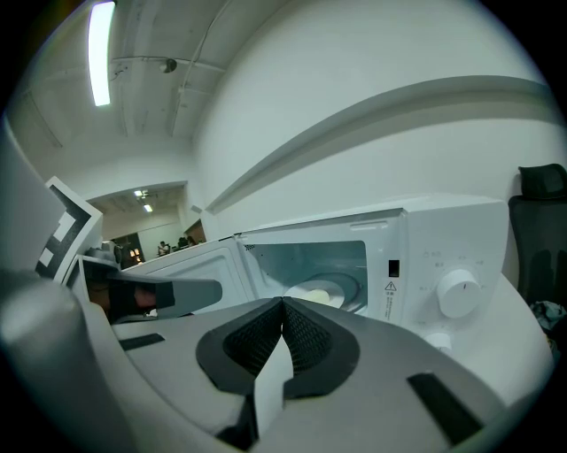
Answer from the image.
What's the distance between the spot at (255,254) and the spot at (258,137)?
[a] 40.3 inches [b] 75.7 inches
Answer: [a] 40.3 inches
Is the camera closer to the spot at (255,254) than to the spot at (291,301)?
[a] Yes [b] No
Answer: [b] No
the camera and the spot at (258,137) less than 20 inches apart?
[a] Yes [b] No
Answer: [b] No
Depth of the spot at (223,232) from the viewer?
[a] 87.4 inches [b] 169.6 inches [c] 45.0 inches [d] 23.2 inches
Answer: [a] 87.4 inches
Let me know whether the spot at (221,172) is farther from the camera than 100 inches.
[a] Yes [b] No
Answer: [b] No
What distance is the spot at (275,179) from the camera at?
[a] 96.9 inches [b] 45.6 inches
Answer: [b] 45.6 inches
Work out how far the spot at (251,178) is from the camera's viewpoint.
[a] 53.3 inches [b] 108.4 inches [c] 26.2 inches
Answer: [a] 53.3 inches
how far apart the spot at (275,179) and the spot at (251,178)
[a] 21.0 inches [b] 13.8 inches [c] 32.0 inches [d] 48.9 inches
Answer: [b] 13.8 inches
